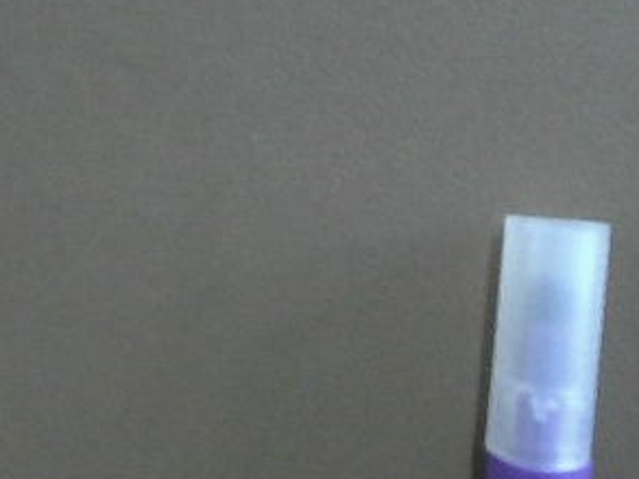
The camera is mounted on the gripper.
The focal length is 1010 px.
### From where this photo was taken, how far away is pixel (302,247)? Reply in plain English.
It's 15.9 centimeters away.

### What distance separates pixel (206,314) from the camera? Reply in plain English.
Estimated at 16.2 centimeters.

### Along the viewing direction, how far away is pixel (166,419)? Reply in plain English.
Around 16.3 centimeters.

